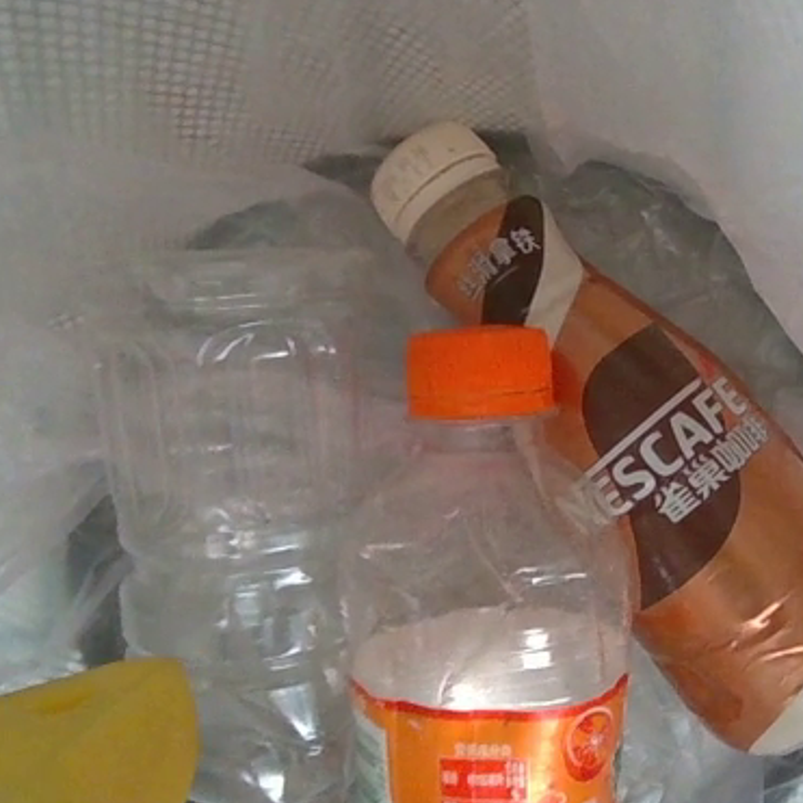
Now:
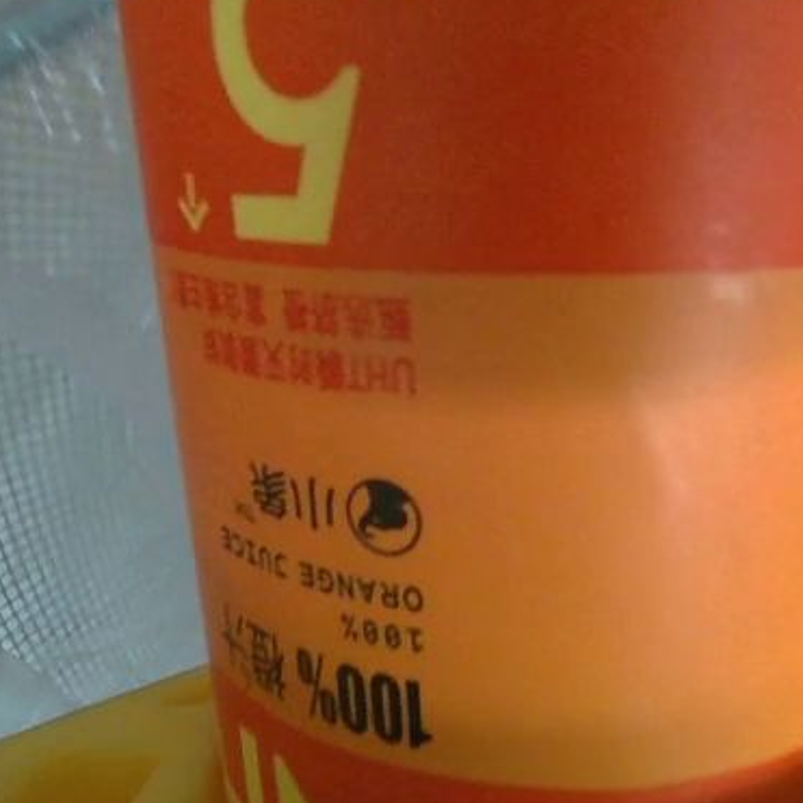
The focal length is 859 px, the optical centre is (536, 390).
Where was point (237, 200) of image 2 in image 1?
moved
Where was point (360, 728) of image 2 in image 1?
moved
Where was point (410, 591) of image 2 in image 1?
moved
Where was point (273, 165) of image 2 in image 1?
moved
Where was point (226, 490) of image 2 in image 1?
moved
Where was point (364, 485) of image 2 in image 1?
moved
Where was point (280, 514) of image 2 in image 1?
moved
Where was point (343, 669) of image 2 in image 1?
moved
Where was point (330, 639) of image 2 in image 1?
moved
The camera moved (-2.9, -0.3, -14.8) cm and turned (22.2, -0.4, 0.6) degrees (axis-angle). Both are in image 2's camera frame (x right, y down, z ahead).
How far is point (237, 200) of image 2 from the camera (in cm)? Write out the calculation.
In image 1: it moved, so can't triangulate
Depth: about 4.8 cm
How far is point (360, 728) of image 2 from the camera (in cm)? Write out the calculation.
In image 1: it moved, so can't triangulate
Depth: about 5.3 cm
